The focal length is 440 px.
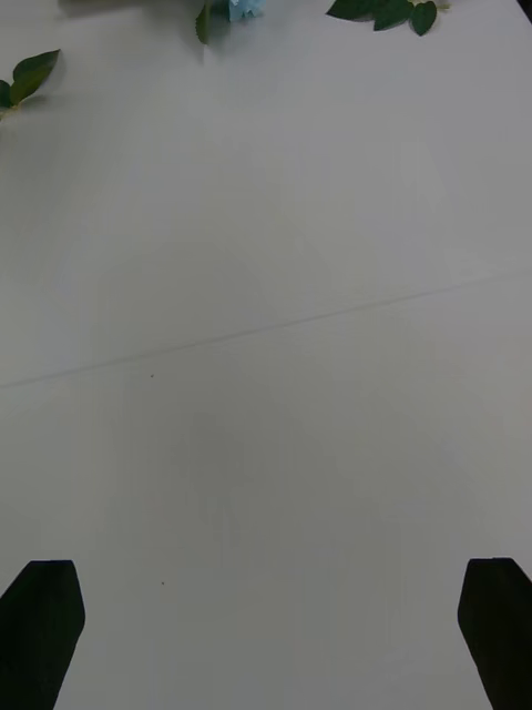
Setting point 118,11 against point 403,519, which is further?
point 118,11

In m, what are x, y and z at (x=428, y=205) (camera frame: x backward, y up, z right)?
(-0.417, 0.145, 0.162)

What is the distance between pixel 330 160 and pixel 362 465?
0.993ft

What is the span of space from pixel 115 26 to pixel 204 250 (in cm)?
34.9

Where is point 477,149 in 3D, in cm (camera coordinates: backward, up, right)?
(-43.7, 21.0, 22.0)

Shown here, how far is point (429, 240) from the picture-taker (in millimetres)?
404

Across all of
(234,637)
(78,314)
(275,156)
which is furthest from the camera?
(275,156)

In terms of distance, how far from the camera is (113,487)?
343 millimetres

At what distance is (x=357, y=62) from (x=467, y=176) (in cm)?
19.1

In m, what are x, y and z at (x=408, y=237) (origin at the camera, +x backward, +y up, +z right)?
(-0.406, 0.111, 0.138)

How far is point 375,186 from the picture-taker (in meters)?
0.43

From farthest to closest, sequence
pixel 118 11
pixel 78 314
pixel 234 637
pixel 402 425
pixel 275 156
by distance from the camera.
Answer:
pixel 118 11 > pixel 275 156 > pixel 78 314 > pixel 402 425 > pixel 234 637

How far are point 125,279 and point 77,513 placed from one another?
20.7 cm

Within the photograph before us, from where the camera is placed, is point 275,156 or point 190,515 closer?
point 190,515

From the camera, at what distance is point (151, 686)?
0.30 metres

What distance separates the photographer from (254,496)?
0.34m

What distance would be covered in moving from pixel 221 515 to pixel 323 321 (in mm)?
181

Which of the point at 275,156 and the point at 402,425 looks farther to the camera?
the point at 275,156

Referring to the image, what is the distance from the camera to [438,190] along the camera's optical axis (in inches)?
16.65

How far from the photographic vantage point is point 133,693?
0.968ft

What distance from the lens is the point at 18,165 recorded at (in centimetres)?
46.1

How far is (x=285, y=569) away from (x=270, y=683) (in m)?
0.07

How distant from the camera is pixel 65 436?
358 millimetres
